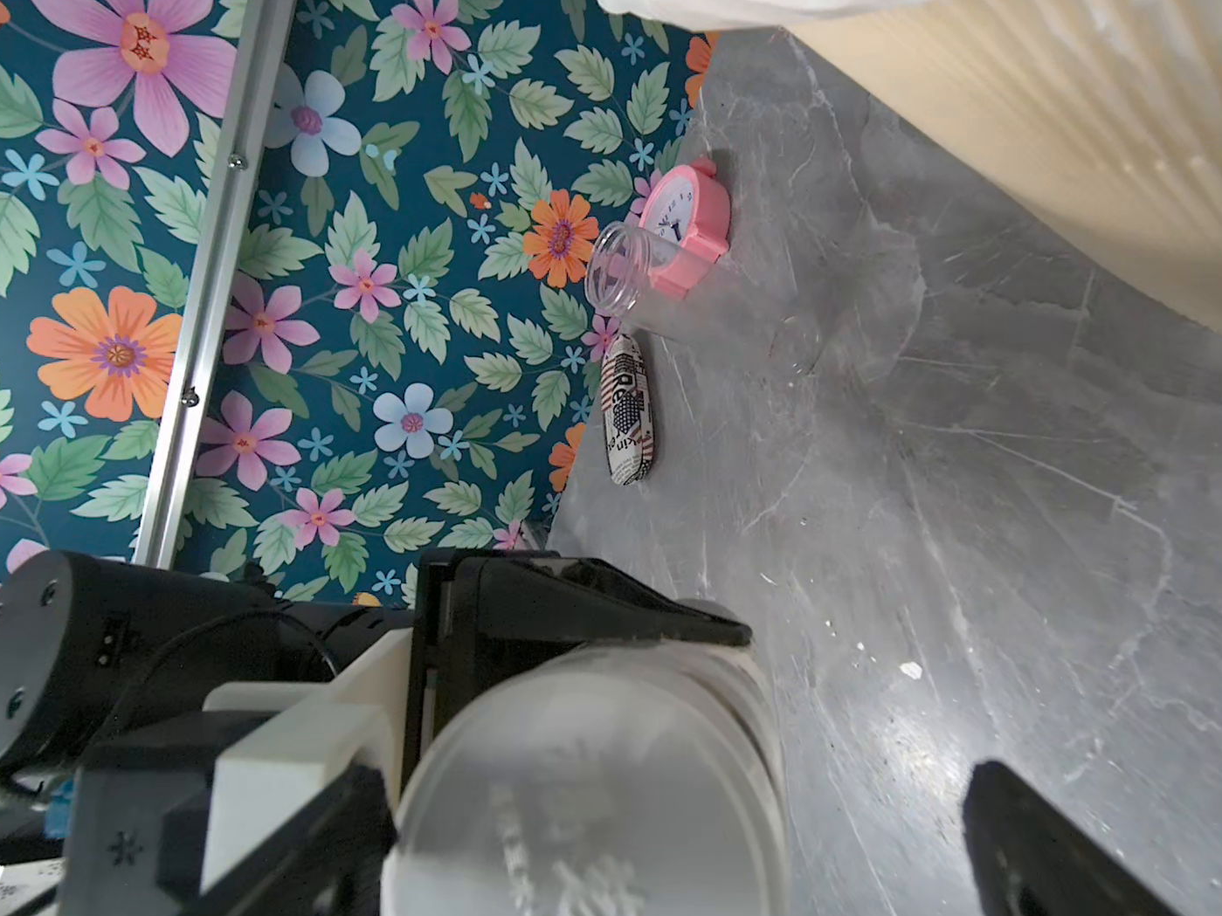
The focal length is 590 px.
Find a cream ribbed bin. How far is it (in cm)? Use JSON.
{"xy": [1217, 108], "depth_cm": 9.9}
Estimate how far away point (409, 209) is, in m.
0.625
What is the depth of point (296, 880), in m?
0.075
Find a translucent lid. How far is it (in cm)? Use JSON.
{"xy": [588, 864], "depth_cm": 8.6}
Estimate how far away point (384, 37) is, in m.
0.563
